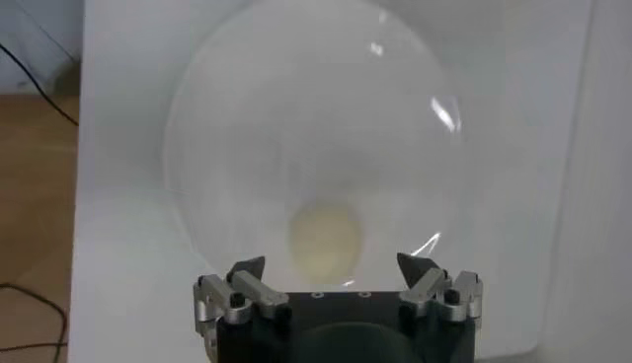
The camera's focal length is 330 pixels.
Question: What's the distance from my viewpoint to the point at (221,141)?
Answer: 30.6 centimetres

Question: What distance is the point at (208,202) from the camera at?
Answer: 30.6 centimetres

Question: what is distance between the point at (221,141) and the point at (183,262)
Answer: 12.4 centimetres

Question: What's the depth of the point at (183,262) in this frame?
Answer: 31.6 centimetres

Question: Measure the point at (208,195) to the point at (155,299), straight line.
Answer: 11.4 centimetres

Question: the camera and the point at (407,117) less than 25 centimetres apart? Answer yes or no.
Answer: No

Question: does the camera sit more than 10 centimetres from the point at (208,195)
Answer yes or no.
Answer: Yes

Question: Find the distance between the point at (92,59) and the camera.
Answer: 27.8 centimetres

